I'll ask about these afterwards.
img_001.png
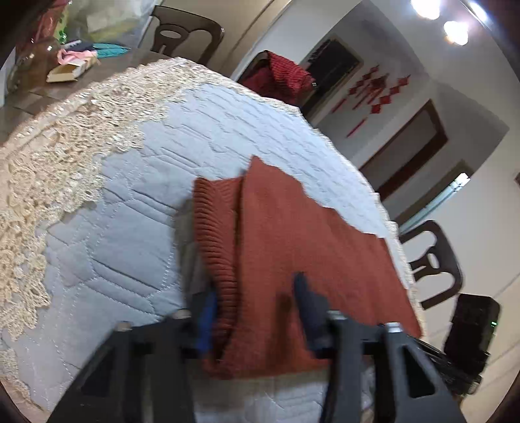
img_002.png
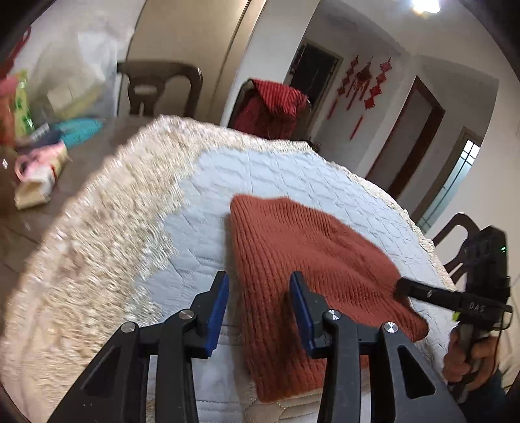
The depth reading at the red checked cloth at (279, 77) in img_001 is 82 cm.
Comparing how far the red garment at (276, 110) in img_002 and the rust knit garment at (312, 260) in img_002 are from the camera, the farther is the red garment.
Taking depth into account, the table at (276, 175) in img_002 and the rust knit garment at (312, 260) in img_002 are 23 cm apart.
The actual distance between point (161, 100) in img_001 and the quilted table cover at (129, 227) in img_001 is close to 21 cm.
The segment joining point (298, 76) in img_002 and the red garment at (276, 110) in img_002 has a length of 267 cm.
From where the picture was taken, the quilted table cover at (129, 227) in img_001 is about 11 cm away.
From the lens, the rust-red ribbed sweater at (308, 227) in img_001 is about 20 cm away.
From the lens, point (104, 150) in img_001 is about 12 cm away.
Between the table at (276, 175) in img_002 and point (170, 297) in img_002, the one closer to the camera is point (170, 297) in img_002.
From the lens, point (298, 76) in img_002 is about 262 cm away.
